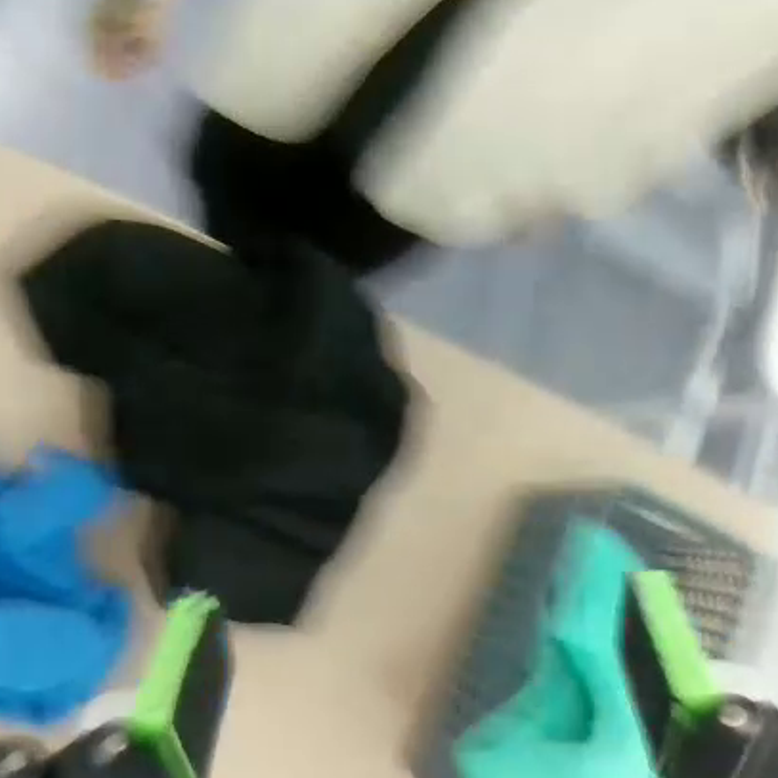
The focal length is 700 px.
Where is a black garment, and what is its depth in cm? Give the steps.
Pixel: (260, 400)
Endpoints: (119, 460), (378, 328)
Size in the image = √((378 − 119)² + (460 − 328)²) = 291 px
Real size ≈ 19.8 cm
Depth = focal length × real size ÷ size in the image = 700 × 19.8 ÷ 291 = 47.6 cm
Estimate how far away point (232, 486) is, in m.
0.455
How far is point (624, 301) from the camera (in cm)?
181.2
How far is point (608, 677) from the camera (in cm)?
43.8
